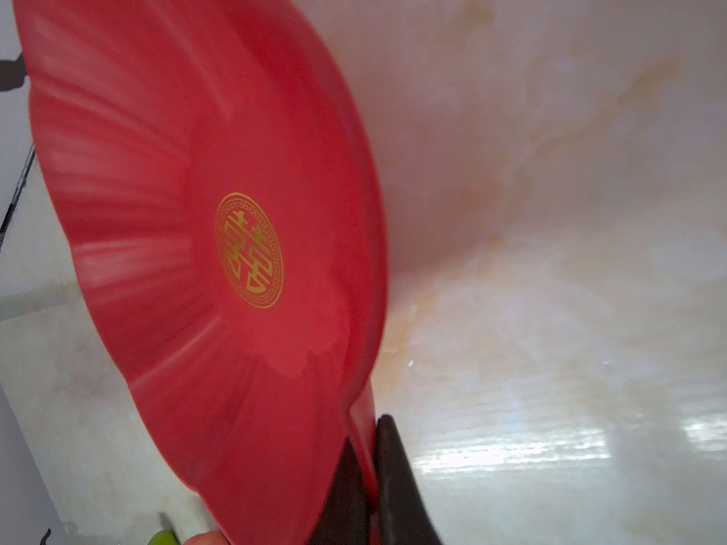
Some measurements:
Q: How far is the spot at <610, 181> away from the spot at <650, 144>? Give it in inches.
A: 0.5 in
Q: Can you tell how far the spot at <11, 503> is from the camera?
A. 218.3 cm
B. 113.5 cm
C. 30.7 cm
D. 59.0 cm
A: D
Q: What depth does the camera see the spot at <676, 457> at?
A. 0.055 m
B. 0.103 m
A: B
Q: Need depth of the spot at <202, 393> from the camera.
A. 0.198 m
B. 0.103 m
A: A
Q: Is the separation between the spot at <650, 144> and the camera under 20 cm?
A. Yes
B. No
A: A
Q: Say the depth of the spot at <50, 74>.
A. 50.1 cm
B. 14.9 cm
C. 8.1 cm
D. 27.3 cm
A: B
